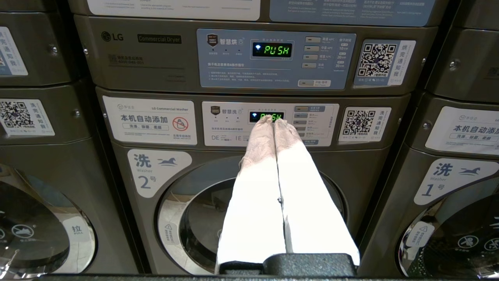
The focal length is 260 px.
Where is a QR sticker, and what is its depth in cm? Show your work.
Pixel: (378, 53)
Edges: (373, 76), (380, 44)
Apparent size = sqrt((380 - 373)**2 + (76 - 44)**2) = 33 px
Physical size ~ 5.9 cm
Distance from the camera = focal length * physical size / apparent size = 260 * 5.9 / 33 = 46.5 cm
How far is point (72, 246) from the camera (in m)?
0.732
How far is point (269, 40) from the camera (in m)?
0.441
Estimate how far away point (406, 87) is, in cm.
51.4
